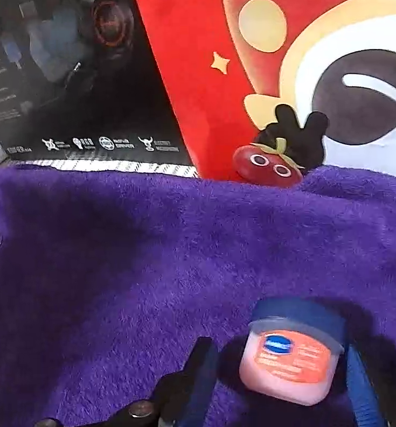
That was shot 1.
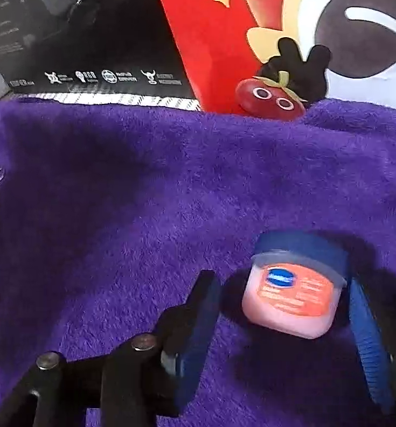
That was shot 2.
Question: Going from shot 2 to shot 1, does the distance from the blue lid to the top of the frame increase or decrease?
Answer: Increase

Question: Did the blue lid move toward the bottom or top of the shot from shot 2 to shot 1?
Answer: Bottom

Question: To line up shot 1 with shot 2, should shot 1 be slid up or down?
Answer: Up

